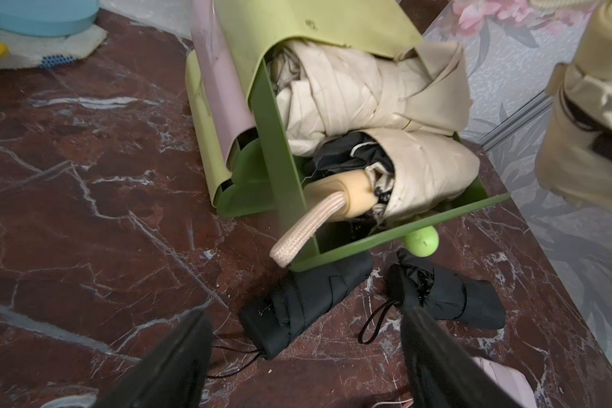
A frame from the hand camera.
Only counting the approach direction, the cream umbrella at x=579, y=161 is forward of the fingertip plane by 0.08m.
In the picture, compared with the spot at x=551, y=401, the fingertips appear higher.
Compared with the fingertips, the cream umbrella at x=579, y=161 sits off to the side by 0.17m right.
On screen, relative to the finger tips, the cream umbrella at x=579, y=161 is higher.
